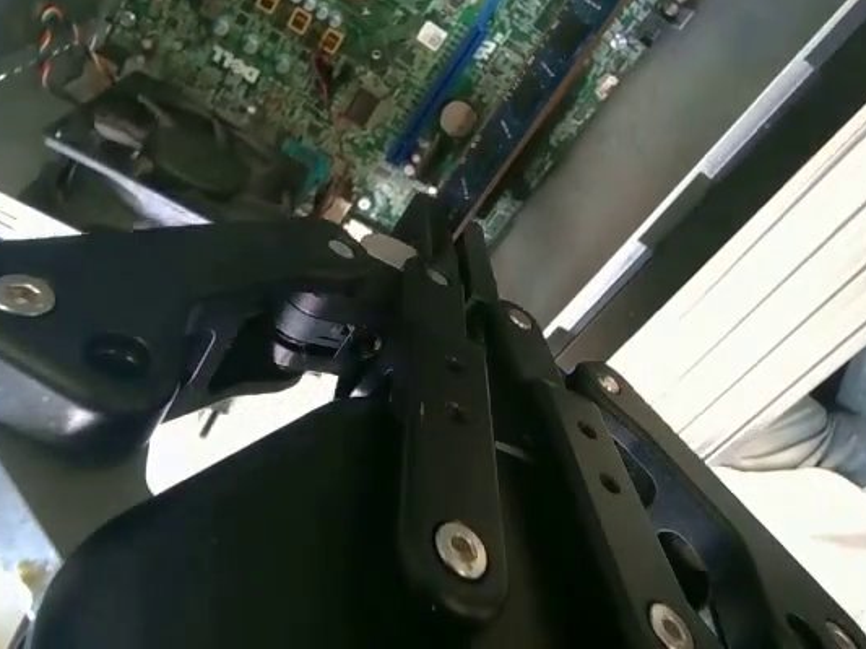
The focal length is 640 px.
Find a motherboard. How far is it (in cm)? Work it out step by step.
Position in the image: (421, 30)
Endpoints: (121, 54), (640, 54)
Apparent span = 640 − 121 = 519 px
Physical span ≈ 27.7 cm
Depth = focal length × physical span / apparent span = 640 × 27.7 / 519 = 34.2 cm
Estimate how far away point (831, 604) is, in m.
0.083
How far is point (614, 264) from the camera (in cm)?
23.6
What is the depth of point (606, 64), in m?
0.349
